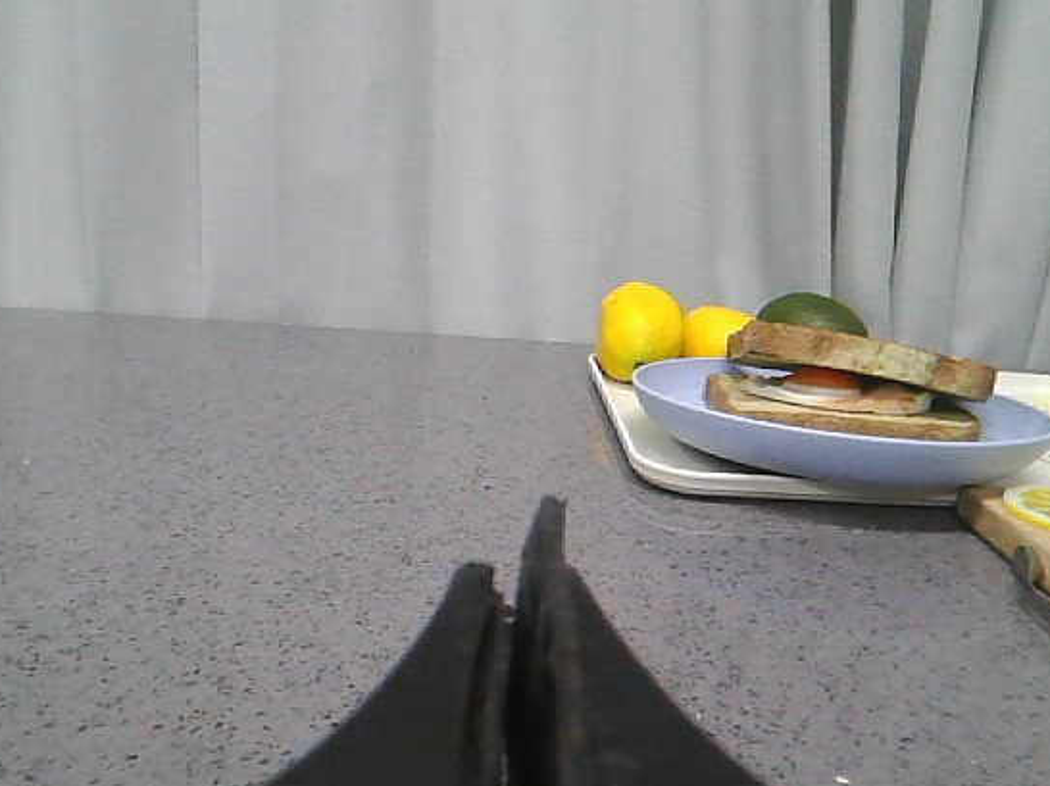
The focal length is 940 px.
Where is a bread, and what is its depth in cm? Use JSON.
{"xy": [945, 423], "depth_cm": 50.2}
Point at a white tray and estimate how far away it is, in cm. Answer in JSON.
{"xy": [672, 466], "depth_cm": 49.9}
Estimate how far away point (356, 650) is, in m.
0.315
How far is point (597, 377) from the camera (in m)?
0.636
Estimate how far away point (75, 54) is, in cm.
69.8
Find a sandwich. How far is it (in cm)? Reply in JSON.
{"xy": [804, 375], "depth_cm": 52.8}
